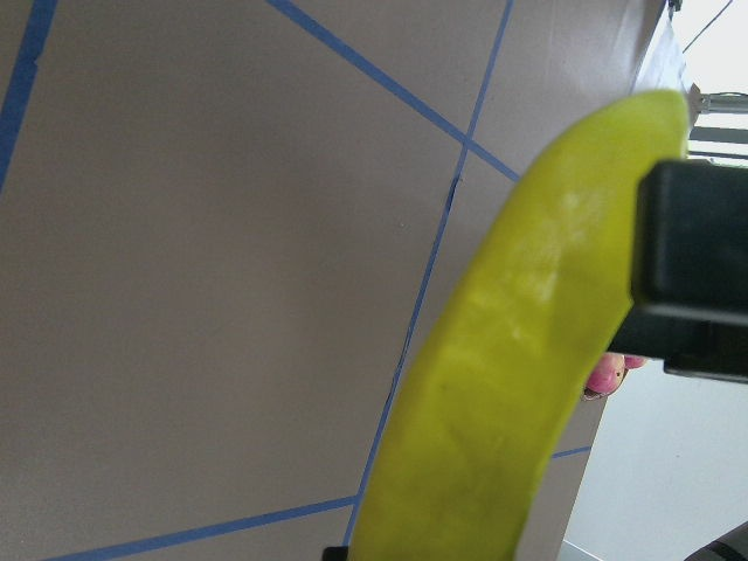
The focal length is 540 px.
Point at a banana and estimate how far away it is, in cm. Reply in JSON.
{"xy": [539, 304], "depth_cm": 13.7}
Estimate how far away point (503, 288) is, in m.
0.139
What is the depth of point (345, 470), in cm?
55.3
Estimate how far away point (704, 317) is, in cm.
10.8
